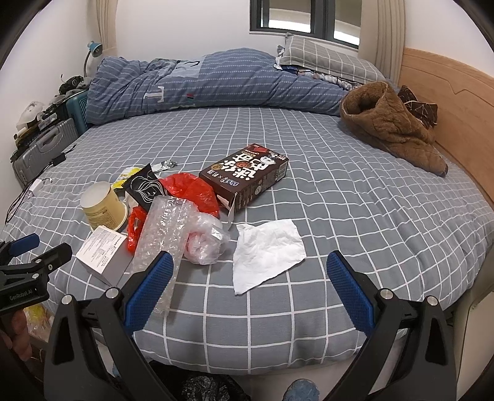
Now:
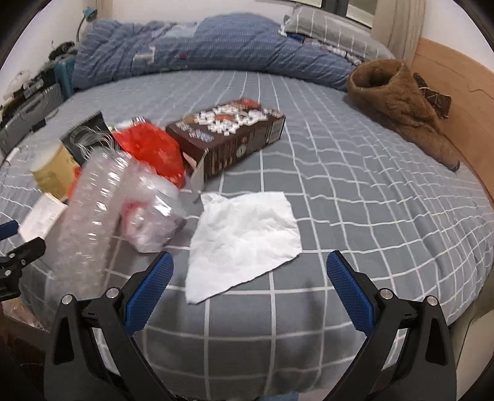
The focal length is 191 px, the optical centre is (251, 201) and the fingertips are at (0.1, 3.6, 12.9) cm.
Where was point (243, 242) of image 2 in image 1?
[268, 253]
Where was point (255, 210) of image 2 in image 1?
[274, 232]
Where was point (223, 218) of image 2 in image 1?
[253, 239]
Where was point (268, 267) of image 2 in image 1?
[285, 268]
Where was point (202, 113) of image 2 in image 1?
[225, 162]
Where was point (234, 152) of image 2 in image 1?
[253, 192]
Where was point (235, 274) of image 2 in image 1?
[264, 274]
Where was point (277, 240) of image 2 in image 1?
[290, 250]
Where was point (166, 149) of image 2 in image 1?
[205, 193]
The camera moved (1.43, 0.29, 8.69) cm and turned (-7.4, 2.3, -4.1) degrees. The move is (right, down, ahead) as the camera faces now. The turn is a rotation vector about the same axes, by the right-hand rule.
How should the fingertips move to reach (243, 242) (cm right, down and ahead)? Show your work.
Match in image 1: (268, 253)
Lens distortion: too large to triangulate
Depth by eye ≈ 15.5 cm
Right of the camera = (x - centre x) · depth / focal length = (243 - 251) · 15.5 / 191 = -0.6 cm
Down from the camera = (y - centre y) · depth / focal length = (242 - 201) · 15.5 / 191 = 3.3 cm
From the fingertips = (right, down, depth) - fingertips = (-0.6, 3.3, 15.5) - (0.1, 3.6, 12.9) = (-0.7, -0.3, 2.6) cm
Between the fingers? no
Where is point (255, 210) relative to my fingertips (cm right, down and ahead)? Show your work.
Match in image 1: (274, 232)
Lens distortion: too large to triangulate
Depth by eye ≈ 16.4 cm
Right of the camera = (x - centre x) · depth / focal length = (255 - 251) · 16.4 / 191 = 0.3 cm
Down from the camera = (y - centre y) · depth / focal length = (210 - 201) · 16.4 / 191 = 0.8 cm
From the fingertips = (right, down, depth) - fingertips = (0.3, 0.8, 16.4) - (0.1, 3.6, 12.9) = (0.2, -2.8, 3.5) cm
Between the fingers? no
